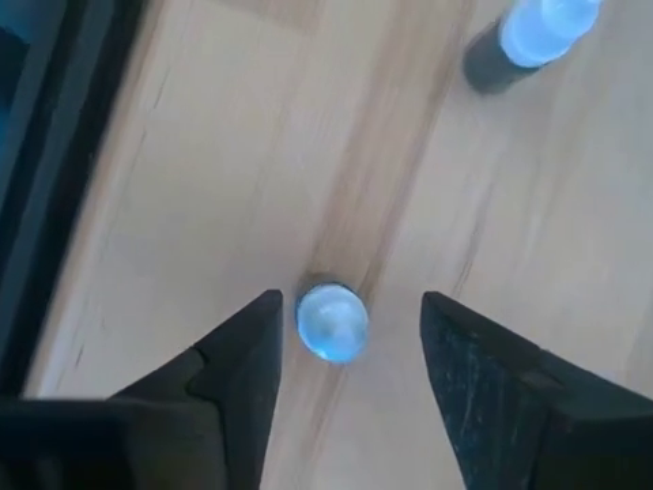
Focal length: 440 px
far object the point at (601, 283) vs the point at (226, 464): the point at (601, 283)
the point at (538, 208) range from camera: 15 cm
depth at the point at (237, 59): 13 cm
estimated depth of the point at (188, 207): 13 cm
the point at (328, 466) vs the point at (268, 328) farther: the point at (328, 466)
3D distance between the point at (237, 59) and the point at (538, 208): 11 cm
